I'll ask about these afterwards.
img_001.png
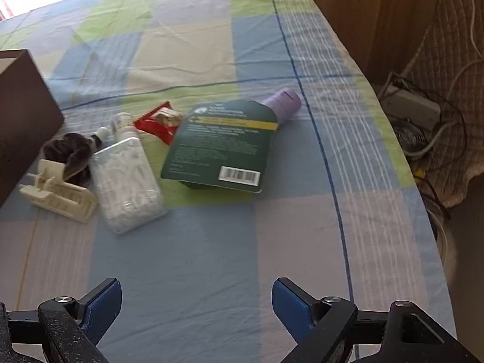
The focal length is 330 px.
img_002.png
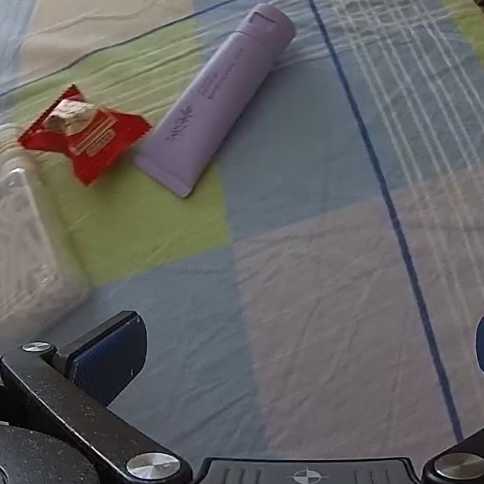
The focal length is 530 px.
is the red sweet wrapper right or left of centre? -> Left.
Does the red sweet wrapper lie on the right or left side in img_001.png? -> Left.
